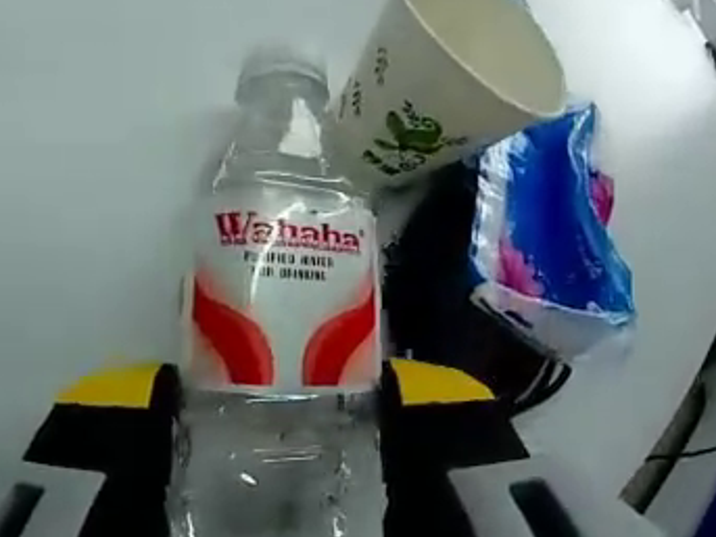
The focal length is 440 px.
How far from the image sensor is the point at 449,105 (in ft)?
0.415

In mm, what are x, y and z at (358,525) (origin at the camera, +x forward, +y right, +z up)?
(147, 5, -98)

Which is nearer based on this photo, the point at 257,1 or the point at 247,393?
the point at 247,393

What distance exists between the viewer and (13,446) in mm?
103

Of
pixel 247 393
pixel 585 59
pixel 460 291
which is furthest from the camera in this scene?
pixel 585 59

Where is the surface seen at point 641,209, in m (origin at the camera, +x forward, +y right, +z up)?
(0.317, 0.243, 0.033)

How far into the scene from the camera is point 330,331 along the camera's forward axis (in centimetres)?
10.2

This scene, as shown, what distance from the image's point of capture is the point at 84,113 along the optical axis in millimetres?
134

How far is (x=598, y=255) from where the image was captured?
15.9 centimetres

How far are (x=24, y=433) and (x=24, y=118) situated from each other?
114 millimetres

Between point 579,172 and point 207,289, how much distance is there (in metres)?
0.167

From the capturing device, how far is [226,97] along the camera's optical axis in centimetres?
16.4

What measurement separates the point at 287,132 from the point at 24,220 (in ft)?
0.315

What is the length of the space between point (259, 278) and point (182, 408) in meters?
0.038

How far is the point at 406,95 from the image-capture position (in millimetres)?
132

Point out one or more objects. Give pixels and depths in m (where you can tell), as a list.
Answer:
- water bottle [280,322]
- paper cup [441,82]: 0.120 m

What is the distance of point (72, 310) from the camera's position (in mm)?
122

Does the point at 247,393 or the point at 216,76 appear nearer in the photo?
the point at 247,393
